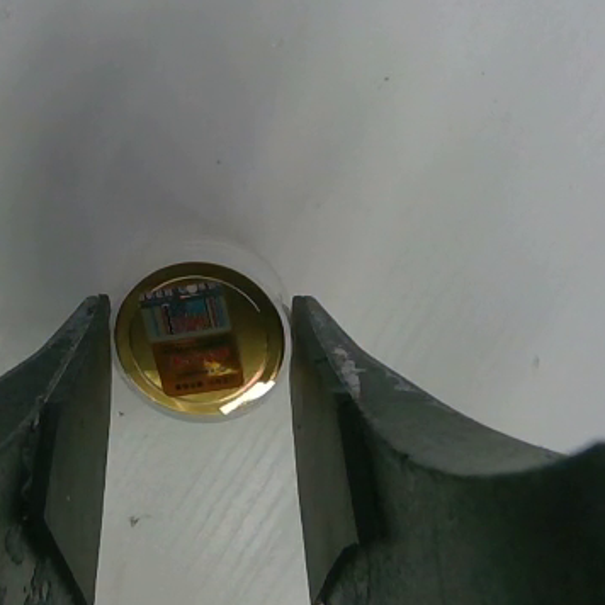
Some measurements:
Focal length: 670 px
<question>How far are the pincers' tips from the round gold-lined lid? A rough figure will do. Tell me briefly.</question>
<answer>Measured at the fingertips, my distance to the round gold-lined lid is 11 mm.</answer>
